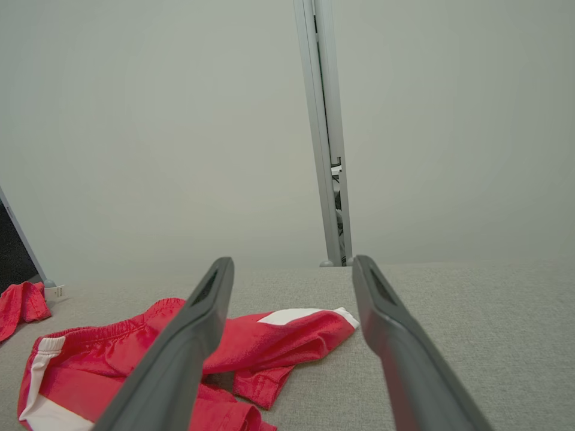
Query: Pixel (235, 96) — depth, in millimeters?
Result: 689 millimetres
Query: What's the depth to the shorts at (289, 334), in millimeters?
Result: 252 millimetres
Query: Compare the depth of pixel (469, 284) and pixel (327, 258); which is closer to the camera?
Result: pixel (469, 284)
